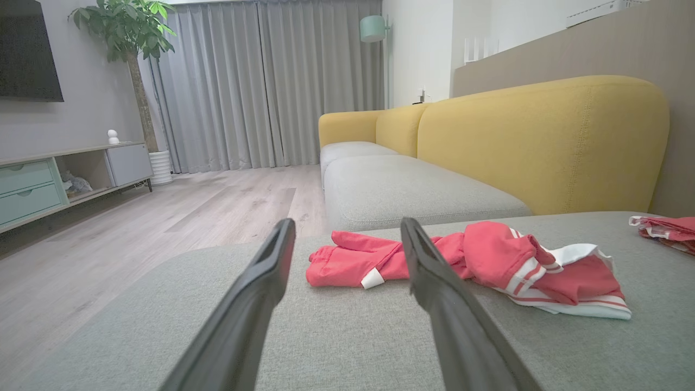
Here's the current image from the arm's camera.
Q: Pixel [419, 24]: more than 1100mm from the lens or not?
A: Yes
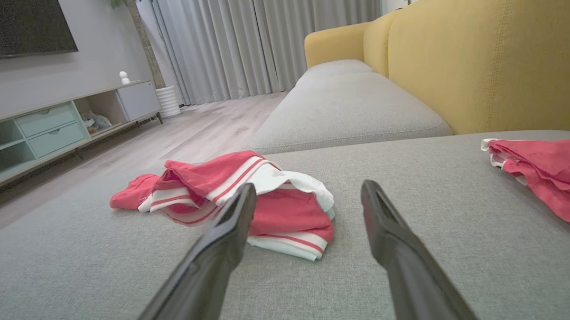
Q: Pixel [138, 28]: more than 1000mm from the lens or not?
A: Yes
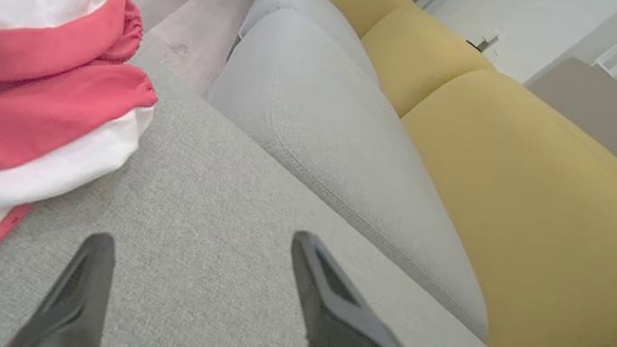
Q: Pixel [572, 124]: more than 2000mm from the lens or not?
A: No
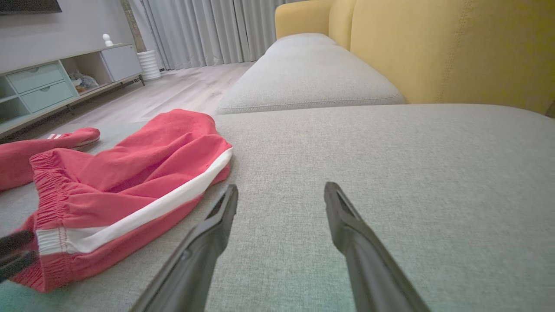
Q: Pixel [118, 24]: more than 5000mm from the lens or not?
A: No
